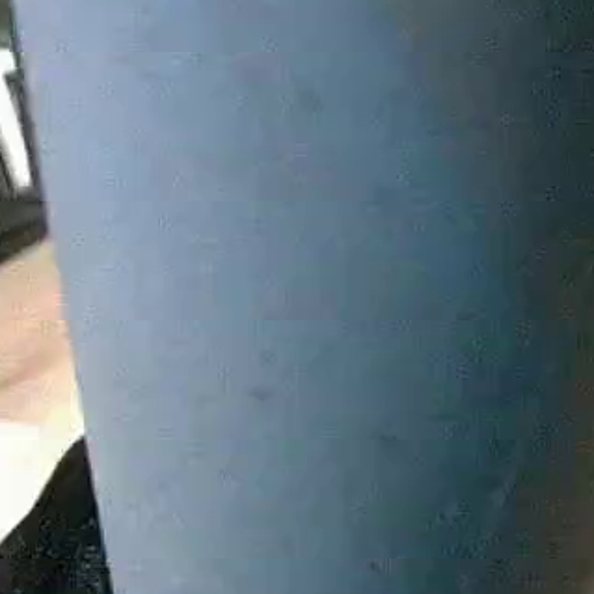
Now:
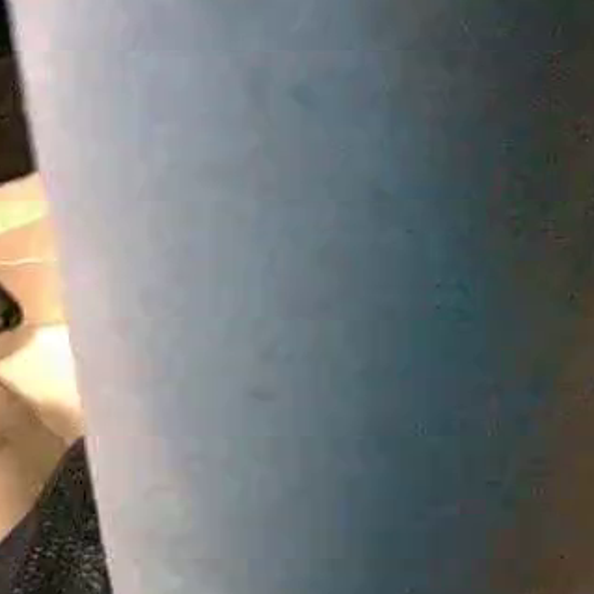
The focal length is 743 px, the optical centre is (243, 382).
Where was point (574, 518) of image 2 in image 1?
on the gripper
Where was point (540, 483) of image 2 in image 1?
on the gripper
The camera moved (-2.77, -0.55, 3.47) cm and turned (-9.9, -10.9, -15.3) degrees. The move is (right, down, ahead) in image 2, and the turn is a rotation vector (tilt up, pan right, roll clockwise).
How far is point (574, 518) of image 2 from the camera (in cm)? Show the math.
Same point in image 1: it moves with the camera, so can't triangulate
Depth by eye: about 5.3 cm
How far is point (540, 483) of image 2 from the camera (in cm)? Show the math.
Same point in image 1: it moves with the camera, so can't triangulate
Depth by eye: about 5.0 cm
